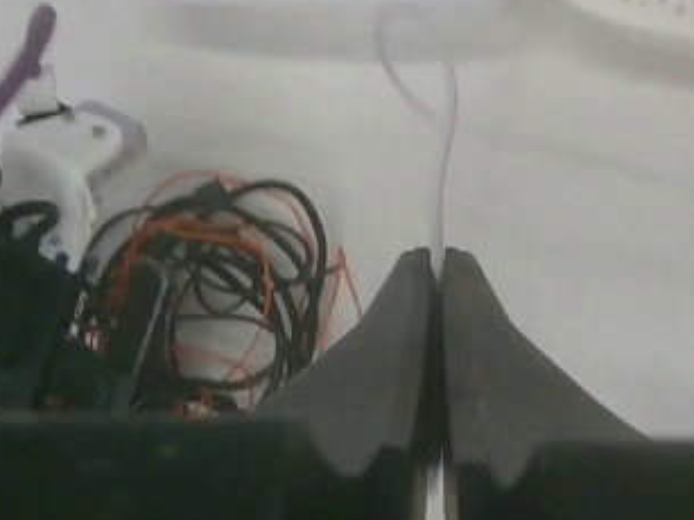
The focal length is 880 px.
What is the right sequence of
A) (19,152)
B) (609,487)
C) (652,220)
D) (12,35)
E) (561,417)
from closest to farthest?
(609,487) → (561,417) → (19,152) → (652,220) → (12,35)

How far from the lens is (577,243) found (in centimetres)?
48.2

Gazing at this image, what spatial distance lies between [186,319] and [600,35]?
1.001ft

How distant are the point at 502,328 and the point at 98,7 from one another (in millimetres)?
610

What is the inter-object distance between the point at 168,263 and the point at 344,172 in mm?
120

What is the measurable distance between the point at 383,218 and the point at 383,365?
0.43 meters

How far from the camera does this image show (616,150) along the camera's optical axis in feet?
1.59

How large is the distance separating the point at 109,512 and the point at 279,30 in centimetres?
57.8

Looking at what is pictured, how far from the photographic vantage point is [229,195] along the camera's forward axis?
0.56 meters

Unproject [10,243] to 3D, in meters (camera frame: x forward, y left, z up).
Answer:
(0.397, 0.144, 0.008)

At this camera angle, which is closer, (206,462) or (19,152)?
(206,462)

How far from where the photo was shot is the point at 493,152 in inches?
20.16

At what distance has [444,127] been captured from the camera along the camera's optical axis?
527mm

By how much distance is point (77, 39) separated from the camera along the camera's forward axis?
65.0 centimetres

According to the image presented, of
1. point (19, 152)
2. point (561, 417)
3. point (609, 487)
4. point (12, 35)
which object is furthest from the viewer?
point (12, 35)

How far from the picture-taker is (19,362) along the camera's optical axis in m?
0.42

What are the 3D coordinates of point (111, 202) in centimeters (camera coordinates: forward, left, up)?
(60.4, 15.5, 4.0)

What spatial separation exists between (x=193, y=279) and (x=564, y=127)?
9.56 inches

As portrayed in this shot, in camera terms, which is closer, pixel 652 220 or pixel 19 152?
pixel 19 152

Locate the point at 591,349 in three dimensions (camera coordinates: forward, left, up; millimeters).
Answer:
(467, -131, -48)

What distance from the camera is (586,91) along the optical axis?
0.50 metres

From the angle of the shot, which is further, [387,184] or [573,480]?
[387,184]

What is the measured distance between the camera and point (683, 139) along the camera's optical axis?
47.3cm
